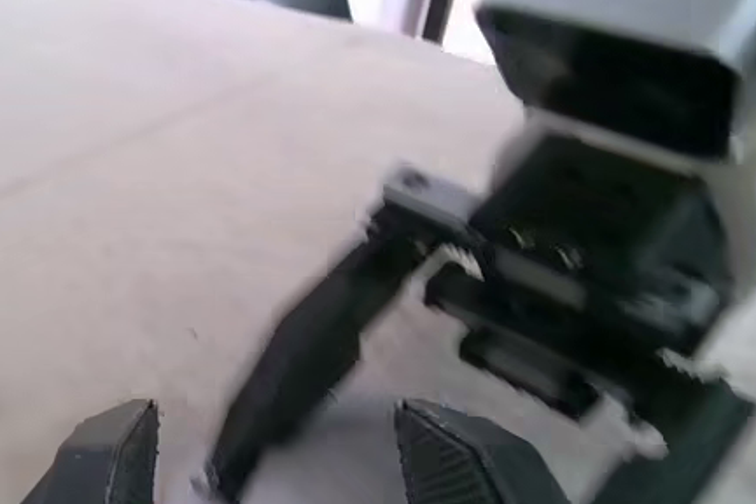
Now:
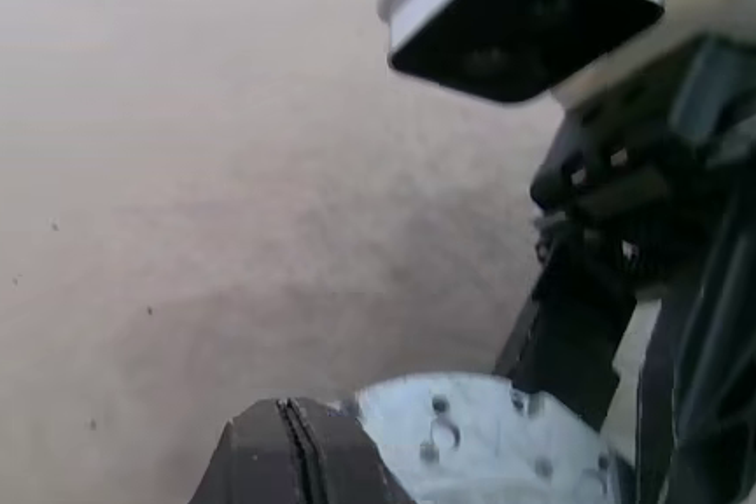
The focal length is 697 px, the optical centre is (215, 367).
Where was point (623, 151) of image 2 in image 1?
moved
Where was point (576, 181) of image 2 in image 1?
moved
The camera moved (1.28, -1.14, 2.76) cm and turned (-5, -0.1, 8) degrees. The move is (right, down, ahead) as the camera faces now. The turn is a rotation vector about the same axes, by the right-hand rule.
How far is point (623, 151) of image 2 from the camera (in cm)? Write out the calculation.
In image 1: it moved, so can't triangulate
Depth ≈ 13.6 cm
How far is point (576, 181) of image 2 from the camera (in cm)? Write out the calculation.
In image 1: it moved, so can't triangulate
Depth ≈ 15.0 cm
